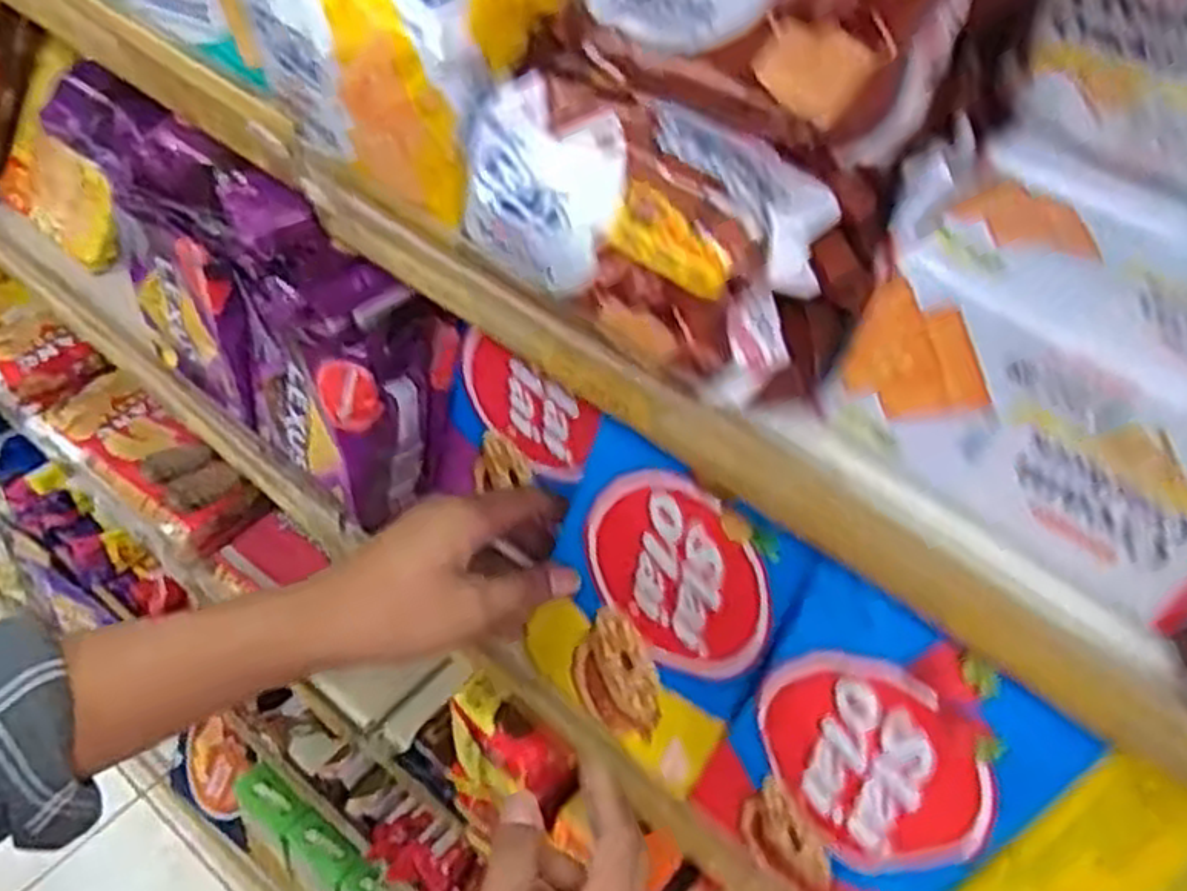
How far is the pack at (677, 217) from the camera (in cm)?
33.2
